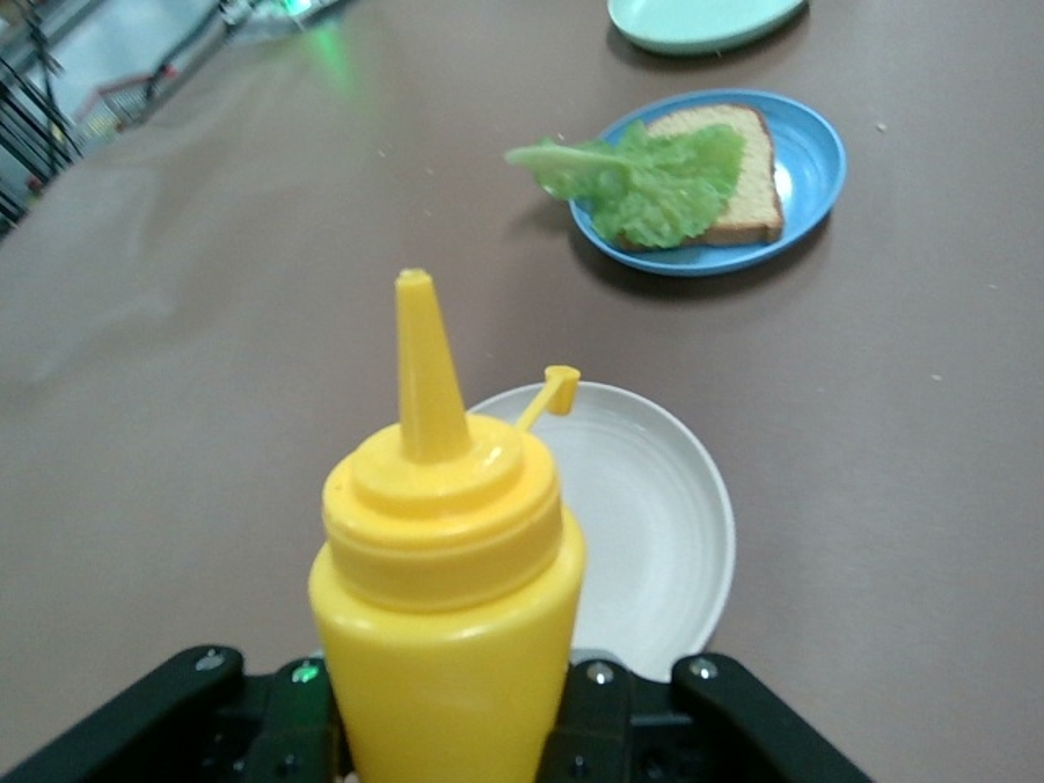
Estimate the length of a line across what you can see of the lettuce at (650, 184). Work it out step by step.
Real span ≈ 14.8 cm
Edges: (536, 178), (733, 189)
Span in pixels = √((733 − 536)² + (189 − 178)²) = 197 px
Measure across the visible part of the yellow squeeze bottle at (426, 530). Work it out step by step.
Real span ≈ 4.3 cm
Edges: (323, 515), (584, 555)
Span in pixels = √((584 − 323)² + (555 − 515)²) = 264 px
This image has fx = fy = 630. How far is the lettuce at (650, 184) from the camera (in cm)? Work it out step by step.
Depth = focal length × real span / span in pixels = 630 × 14.8 / 197 = 47.3 cm
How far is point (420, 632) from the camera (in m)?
0.090
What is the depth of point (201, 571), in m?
0.422
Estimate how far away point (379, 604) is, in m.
0.093
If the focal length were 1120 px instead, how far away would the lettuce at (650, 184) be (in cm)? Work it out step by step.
Depth = focal length × real span / span in pixels = 1120 × 14.8 / 197 = 84.1 cm
